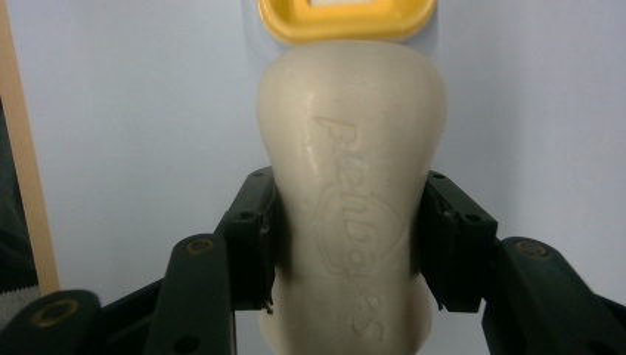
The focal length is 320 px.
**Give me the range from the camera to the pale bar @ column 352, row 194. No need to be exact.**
~0.07 meters

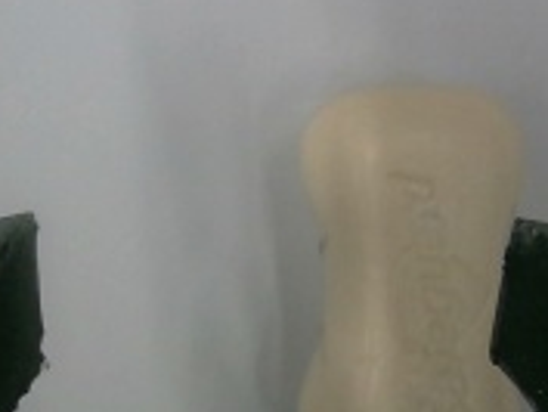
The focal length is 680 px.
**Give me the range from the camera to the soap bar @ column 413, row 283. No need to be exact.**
~0.15 meters

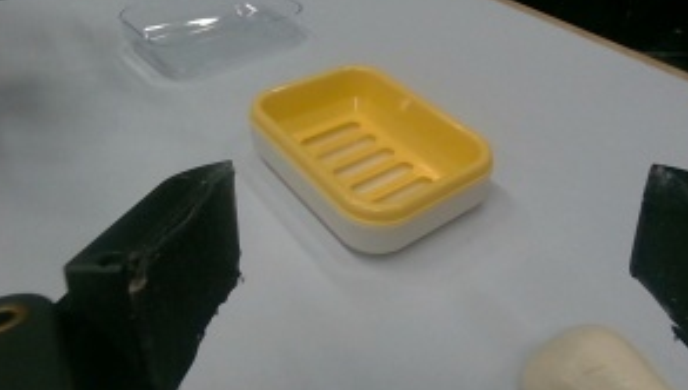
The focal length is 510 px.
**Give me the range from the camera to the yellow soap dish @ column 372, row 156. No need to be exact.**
~0.31 meters

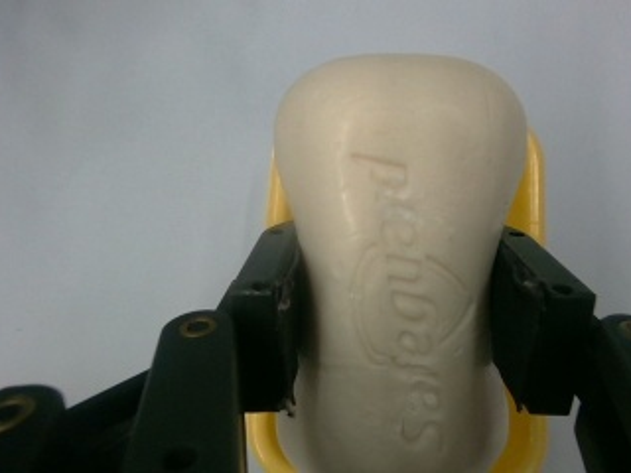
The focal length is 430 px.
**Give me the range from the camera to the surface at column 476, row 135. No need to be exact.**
~0.07 meters

